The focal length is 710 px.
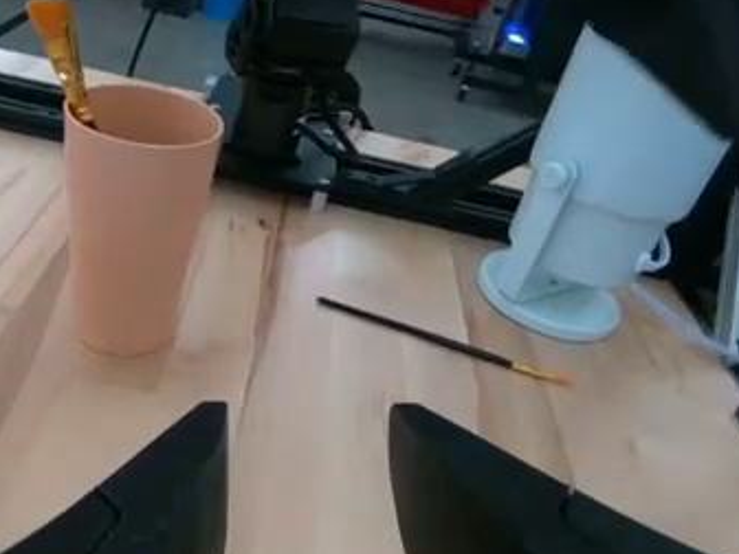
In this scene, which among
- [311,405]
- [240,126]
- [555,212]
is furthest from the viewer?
[240,126]

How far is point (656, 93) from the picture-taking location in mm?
412

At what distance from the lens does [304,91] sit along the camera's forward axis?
22.61 inches

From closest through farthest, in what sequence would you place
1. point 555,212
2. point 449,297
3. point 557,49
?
1. point 555,212
2. point 449,297
3. point 557,49

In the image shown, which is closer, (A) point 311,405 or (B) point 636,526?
(B) point 636,526

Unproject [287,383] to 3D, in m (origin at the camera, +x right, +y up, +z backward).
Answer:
(-0.048, -0.061, -0.401)

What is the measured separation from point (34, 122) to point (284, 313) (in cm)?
29.3

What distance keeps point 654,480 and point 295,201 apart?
1.083 ft

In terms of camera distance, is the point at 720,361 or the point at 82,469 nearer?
the point at 82,469

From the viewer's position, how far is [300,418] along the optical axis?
381 millimetres

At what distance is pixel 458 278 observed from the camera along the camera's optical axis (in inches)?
22.09

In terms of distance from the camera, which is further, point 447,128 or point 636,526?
point 447,128

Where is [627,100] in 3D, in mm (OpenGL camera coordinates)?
(137, 95, -419)

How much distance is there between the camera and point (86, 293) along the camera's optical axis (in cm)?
35.7

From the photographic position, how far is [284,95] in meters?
0.57

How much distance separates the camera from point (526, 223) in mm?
486

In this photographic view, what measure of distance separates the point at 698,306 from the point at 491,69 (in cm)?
410.8

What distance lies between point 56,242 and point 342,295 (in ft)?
0.65

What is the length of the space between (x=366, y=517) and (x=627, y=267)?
0.25 meters

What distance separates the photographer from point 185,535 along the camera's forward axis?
6.9 cm

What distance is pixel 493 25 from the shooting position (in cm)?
447.3

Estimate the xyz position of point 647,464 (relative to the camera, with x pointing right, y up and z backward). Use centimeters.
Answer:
(15.7, -10.9, -43.5)

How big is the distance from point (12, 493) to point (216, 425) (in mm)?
246
